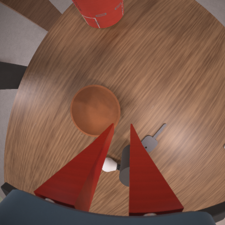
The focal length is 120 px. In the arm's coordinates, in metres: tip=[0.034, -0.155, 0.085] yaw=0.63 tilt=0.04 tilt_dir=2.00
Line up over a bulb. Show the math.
Bulb: at (110, 165)
Where the gripper would land: (124, 119)
Offset right in the image ~ -0.021 m
Offset up in the image ~ -0.078 m
Image right, in the arm's axes = (cos(yaw), sin(yaw)) = (cos(0.63), sin(0.63)) = (0.808, 0.589)
Image up, in the arm's axes = (-sin(yaw), cos(yaw)) = (-0.589, 0.808)
Move = offset right * image right + offset up * image up = -0.021 * (0.808, 0.589) + (-0.078) * (-0.589, 0.808) = (0.029, -0.075) m
Target = tip + move = (0.034, -0.155) + (0.029, -0.075) = (0.063, -0.230) m
Length of the move = sqrt(0.029**2 + (-0.075)**2) = 0.080 m
Lined up to begin with (within 0.02 m)? 0.080 >= 0.02, so no
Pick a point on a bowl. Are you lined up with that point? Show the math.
Bowl: at (94, 110)
Where the gripper would land: (124, 119)
Offset right in the image ~ -0.049 m
Offset up in the image ~ 0.016 m
Image right, in the arm's axes = (cos(yaw), sin(yaw)) = (cos(0.63), sin(0.63)) = (0.808, 0.589)
Image up, in the arm's axes = (-sin(yaw), cos(yaw)) = (-0.589, 0.808)
Move = offset right * image right + offset up * image up = -0.049 * (0.808, 0.589) + 0.016 * (-0.589, 0.808) = (-0.049, -0.016) m
Target = tip + move = (0.034, -0.155) + (-0.049, -0.016) = (-0.015, -0.171) m
Length of the move = sqrt((-0.049)**2 + (-0.016)**2) = 0.052 m
Lined up (within 0.02 m)? 0.052 >= 0.02, so no
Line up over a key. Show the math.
Key: at (152, 140)
Where the gripper would land: (124, 119)
Offset right in the image ~ 0.050 m
Offset up in the image ~ -0.037 m
Image right, in the arm's axes = (cos(yaw), sin(yaw)) = (cos(0.63), sin(0.63)) = (0.808, 0.589)
Image up, in the arm's axes = (-sin(yaw), cos(yaw)) = (-0.589, 0.808)
Move = offset right * image right + offset up * image up = 0.050 * (0.808, 0.589) + (-0.037) * (-0.589, 0.808) = (0.062, 0.000) m
Target = tip + move = (0.034, -0.155) + (0.062, 0.000) = (0.096, -0.155) m
Length of the move = sqrt(0.062**2 + 0.000**2) = 0.062 m
Lined up to begin with (within 0.02 m)? 0.062 >= 0.02, so no
